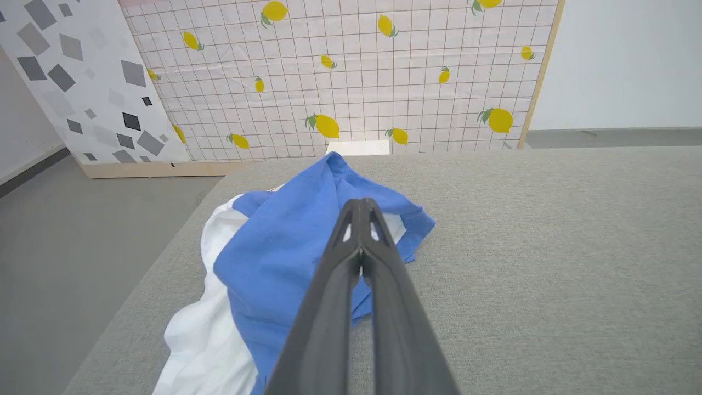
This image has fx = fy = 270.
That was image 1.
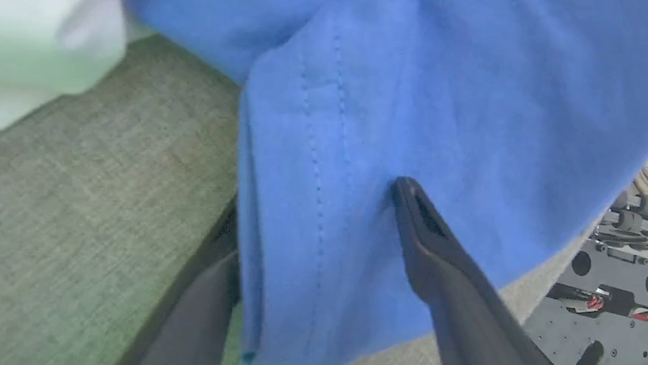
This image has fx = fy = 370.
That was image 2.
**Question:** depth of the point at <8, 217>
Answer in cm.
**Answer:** By my estimate, the point at <8, 217> is 8.0 cm from the camera.

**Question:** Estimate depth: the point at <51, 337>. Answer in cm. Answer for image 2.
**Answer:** The depth of the point at <51, 337> is 8.4 cm.

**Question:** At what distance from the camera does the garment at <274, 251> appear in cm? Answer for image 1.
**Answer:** The distance from the camera to the garment at <274, 251> is 19.5 cm.

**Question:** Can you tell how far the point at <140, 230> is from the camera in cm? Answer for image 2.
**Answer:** The photo places the point at <140, 230> at a depth of 9.0 cm.

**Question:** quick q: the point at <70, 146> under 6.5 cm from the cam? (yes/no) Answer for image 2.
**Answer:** no

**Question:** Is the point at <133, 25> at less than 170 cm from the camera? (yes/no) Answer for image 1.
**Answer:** yes

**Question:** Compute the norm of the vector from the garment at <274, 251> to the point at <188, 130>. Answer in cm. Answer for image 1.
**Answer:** The segment joining the garment at <274, 251> and the point at <188, 130> has a length of 102.3 cm.

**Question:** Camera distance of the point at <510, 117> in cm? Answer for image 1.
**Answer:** The point at <510, 117> lies at roughly 89.4 cm from the camera.

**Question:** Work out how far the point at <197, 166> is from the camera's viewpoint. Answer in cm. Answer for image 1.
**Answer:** The point at <197, 166> is at a depth of 111.3 cm.

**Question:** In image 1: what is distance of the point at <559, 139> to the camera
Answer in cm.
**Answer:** The point at <559, 139> has a depth from the camera of 112.3 cm.

